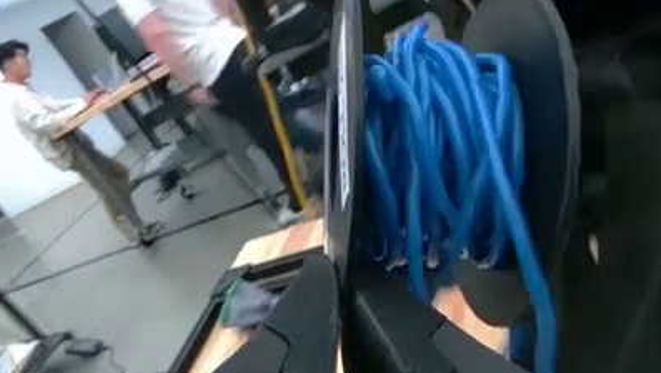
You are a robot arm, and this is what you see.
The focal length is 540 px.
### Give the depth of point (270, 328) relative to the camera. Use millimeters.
Roughly 70 mm.

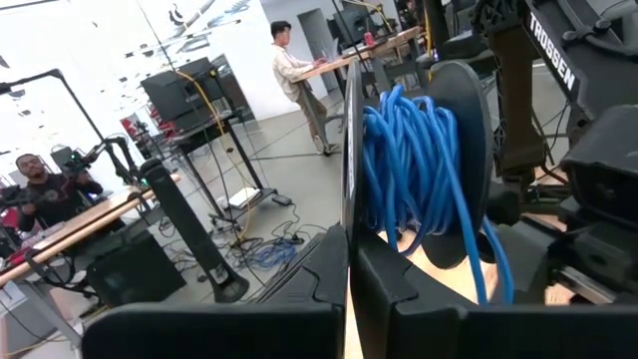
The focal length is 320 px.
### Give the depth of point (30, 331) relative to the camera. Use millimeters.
Roughly 2609 mm.

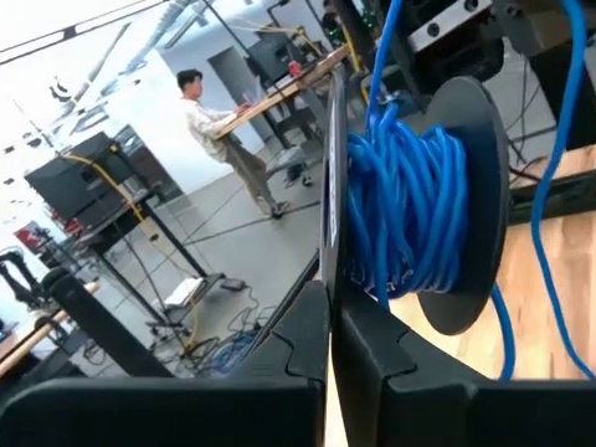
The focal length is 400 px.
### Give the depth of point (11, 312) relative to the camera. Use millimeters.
Roughly 2766 mm.

